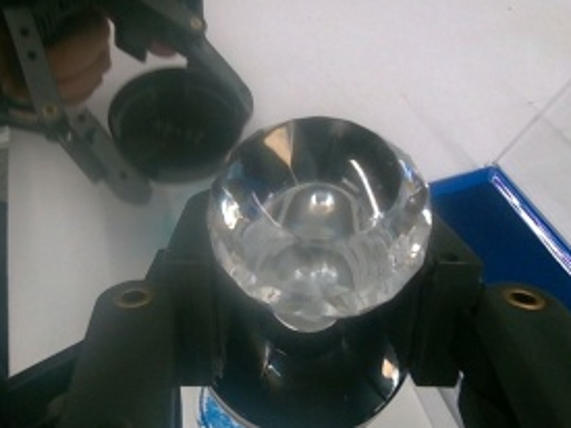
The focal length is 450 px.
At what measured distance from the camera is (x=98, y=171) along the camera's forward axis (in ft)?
0.553

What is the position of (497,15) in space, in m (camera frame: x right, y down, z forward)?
(0.181, -0.170, 0.391)

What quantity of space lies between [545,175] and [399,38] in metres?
0.158

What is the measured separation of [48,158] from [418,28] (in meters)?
0.299

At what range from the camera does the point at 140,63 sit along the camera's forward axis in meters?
0.327

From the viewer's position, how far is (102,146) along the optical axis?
16.7 centimetres

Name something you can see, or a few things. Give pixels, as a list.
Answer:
- clear-knobbed stamp [318,217]

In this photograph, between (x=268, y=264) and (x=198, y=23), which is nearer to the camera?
(x=268, y=264)

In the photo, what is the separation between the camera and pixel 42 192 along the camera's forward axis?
254 mm

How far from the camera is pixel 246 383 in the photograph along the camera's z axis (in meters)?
0.084

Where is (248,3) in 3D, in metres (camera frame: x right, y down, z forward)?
(-0.033, -0.182, 0.386)

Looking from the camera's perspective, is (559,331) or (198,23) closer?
(559,331)

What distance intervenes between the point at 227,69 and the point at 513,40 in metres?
0.283

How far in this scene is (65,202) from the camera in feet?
0.820

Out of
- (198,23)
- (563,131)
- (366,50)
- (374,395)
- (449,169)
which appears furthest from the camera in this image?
(366,50)

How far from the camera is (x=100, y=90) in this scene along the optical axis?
1.010ft

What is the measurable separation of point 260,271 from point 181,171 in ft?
0.369

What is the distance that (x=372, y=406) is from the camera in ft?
0.278
